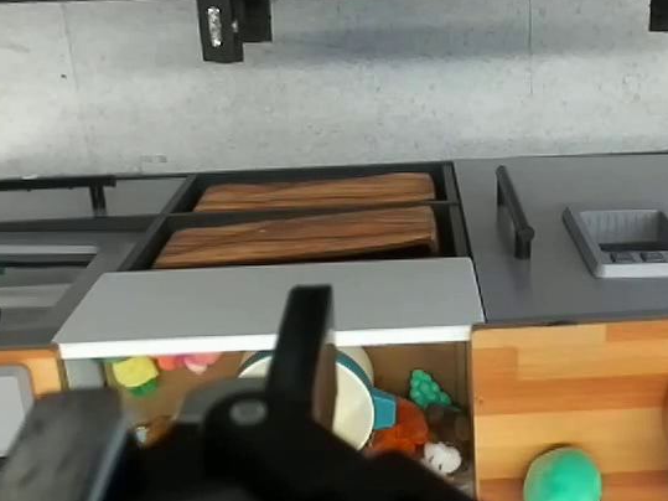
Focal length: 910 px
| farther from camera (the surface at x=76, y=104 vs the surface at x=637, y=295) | the surface at x=76, y=104 |
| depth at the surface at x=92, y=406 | 0.12 m |
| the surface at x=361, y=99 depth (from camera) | 1.25 m |
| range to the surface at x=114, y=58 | 1.26 m |
